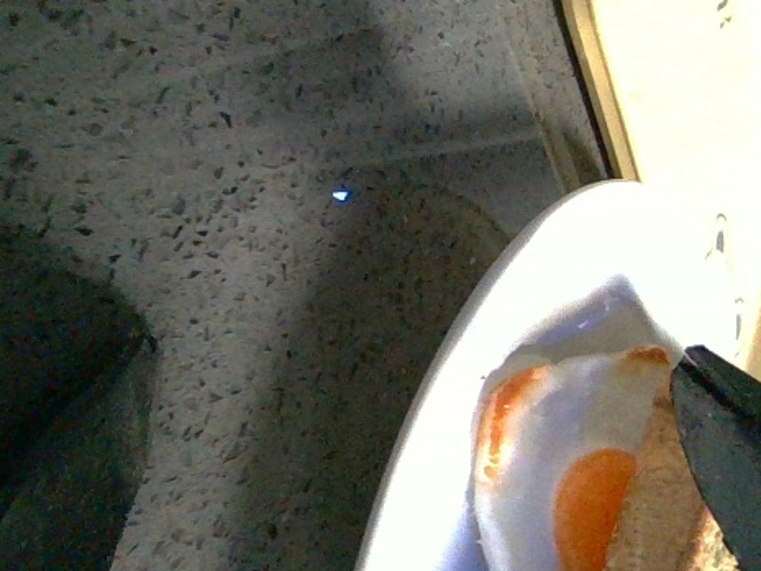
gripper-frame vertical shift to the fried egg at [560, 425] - 1.7in down
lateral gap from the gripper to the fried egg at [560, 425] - 1.6in right
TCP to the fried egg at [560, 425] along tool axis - 1.2in
